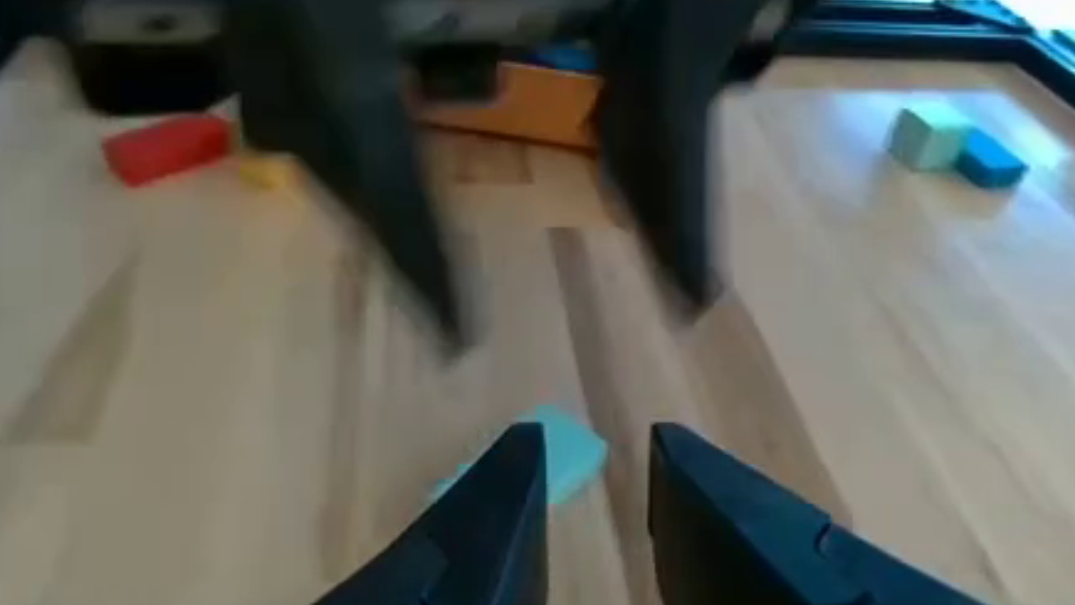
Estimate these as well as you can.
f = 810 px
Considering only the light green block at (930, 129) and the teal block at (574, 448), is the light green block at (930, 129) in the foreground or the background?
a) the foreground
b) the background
b) the background
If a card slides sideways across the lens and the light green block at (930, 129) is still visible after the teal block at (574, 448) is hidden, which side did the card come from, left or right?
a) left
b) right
a) left
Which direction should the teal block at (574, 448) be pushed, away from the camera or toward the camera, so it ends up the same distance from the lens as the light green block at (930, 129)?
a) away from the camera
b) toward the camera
a) away from the camera
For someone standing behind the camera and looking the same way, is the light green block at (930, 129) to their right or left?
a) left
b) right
b) right
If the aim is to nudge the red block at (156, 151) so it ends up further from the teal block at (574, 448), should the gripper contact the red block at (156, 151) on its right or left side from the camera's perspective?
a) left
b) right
b) right
